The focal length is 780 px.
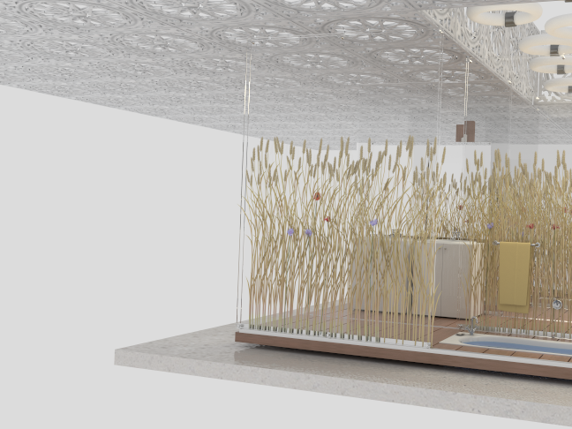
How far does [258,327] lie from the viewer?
698 centimetres

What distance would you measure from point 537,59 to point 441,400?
3.40m

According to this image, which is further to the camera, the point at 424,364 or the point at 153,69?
the point at 153,69

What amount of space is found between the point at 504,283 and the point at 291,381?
234cm

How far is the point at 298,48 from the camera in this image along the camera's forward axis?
22.4 feet

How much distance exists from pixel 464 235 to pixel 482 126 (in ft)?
3.44

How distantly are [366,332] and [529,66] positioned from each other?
291 cm

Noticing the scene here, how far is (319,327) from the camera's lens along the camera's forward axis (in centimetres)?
671

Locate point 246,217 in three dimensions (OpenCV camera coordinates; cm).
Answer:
(-35, 3, 705)

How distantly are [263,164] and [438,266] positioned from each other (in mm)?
2402

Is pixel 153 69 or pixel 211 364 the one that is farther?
pixel 153 69

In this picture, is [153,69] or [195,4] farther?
[153,69]

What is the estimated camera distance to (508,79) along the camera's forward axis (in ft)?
23.7

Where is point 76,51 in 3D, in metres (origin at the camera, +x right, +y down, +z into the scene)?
(-2.37, -1.85, 9.09)

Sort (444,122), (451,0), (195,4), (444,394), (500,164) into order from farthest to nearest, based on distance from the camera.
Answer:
(444,122) > (500,164) > (195,4) > (451,0) > (444,394)

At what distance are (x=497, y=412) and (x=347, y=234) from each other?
199 cm

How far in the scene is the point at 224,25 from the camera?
7389mm

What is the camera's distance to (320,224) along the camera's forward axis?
6.72m

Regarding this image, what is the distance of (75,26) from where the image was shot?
307 inches

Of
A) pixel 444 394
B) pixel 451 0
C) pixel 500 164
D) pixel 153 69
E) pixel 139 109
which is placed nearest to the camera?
pixel 444 394

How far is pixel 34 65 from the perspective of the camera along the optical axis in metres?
10.2

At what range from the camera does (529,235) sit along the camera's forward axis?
711 centimetres

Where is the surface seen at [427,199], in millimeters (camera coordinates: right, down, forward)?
(1148, -125, 6282)
